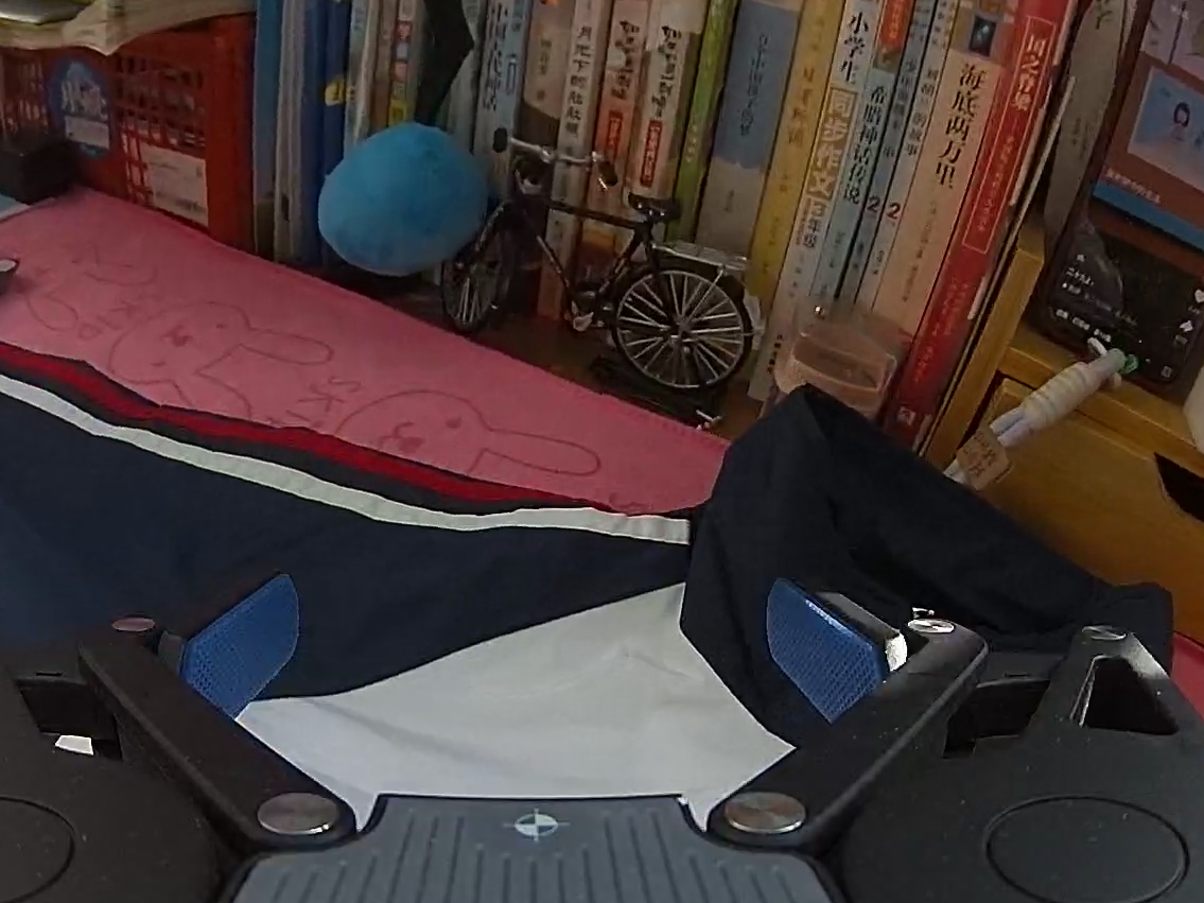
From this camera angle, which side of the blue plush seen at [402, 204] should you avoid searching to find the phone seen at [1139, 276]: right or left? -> left
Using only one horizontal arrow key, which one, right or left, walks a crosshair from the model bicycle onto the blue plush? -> left
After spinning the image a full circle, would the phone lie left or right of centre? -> right
